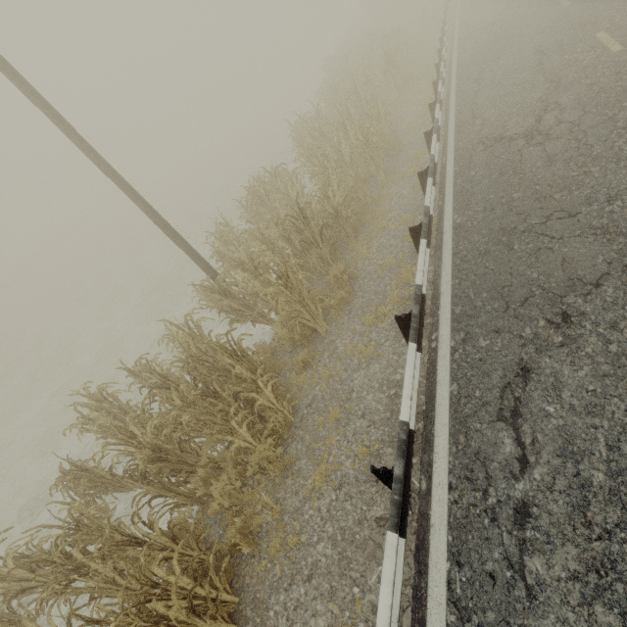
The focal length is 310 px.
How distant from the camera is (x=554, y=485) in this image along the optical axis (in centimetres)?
294

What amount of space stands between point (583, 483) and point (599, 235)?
3414mm

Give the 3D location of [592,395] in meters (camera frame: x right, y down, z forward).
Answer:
(2.88, 0.85, 3.24)

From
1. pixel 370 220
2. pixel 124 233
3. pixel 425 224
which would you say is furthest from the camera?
pixel 124 233

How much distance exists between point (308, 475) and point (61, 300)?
95.9ft

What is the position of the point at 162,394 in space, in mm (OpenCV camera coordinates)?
(-2612, 1395, 5410)

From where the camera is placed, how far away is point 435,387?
4227 mm

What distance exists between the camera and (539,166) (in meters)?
6.00

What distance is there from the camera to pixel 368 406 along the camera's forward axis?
4695mm

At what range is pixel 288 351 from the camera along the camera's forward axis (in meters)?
6.44

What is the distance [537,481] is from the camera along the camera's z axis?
9.93ft

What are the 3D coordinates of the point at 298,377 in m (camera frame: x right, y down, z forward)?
(-0.28, 1.18, 5.78)

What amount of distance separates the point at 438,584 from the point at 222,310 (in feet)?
21.9

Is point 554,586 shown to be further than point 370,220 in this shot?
No

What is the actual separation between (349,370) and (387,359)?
677 millimetres

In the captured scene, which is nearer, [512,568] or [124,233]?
[512,568]

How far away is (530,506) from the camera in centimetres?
293

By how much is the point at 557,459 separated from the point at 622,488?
0.46 metres

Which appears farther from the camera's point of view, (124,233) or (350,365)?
(124,233)

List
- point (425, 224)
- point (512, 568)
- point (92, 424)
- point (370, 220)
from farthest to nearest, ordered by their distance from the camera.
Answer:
1. point (370, 220)
2. point (92, 424)
3. point (425, 224)
4. point (512, 568)

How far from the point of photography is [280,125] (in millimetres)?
26953

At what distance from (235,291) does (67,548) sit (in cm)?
633
